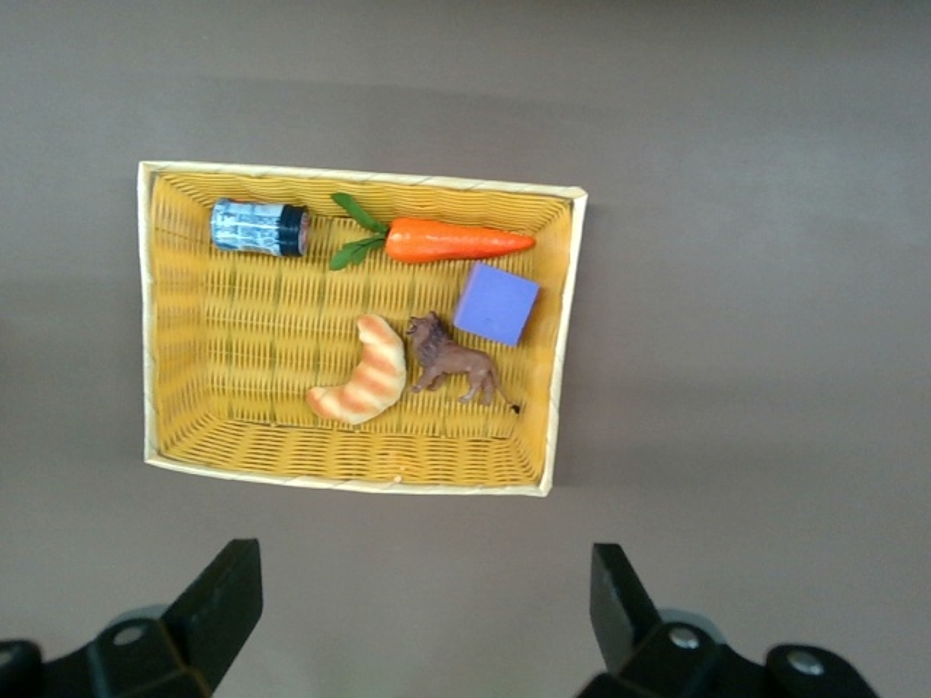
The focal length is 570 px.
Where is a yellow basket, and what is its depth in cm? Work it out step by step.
Pixel: (248, 330)
Edge pixels: (145, 317), (563, 345)
Span in pixels = √((563 - 145)² + (345 - 317)²) = 419 px
Actual span ≈ 38.2 cm
Depth = focal length · actual span / span in pixels = 570 · 38.2 / 419 = 52.0 cm
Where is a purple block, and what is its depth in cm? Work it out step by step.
Pixel: (496, 301)
Edge pixels: (463, 293), (529, 316)
Span in pixels = √((529 - 463)² + (316 - 293)²) = 70 px
Actual span ≈ 6.3 cm
Depth = focal length · actual span / span in pixels = 570 · 6.3 / 70 = 51.3 cm
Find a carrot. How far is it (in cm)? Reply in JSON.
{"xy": [415, 240], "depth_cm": 52.8}
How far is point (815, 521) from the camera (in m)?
0.62
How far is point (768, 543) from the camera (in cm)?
62.6
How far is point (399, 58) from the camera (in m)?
0.53
